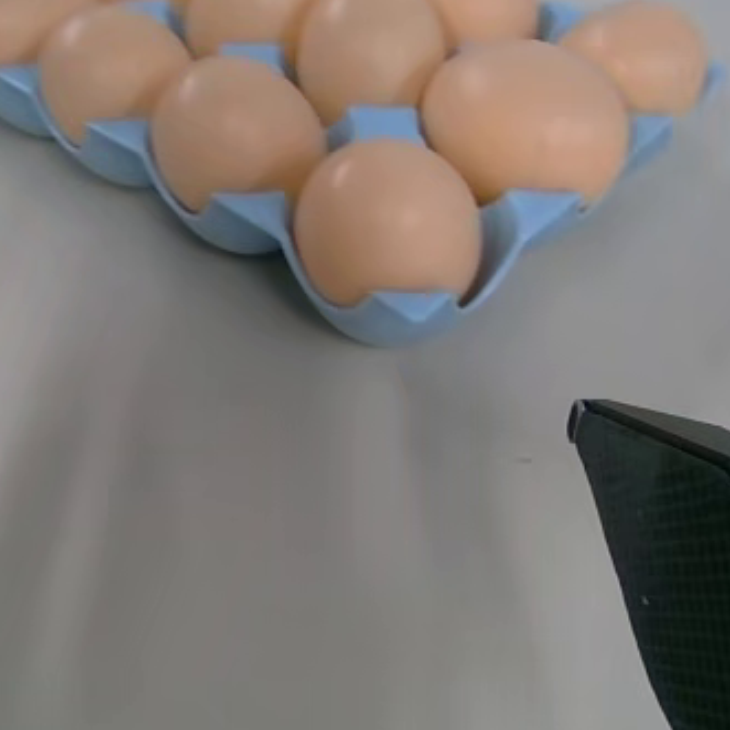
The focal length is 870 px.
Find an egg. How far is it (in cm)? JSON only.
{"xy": [517, 111], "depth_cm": 20.3}
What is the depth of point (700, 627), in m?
0.08
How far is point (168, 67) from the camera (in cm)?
23.1
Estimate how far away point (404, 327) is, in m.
0.19
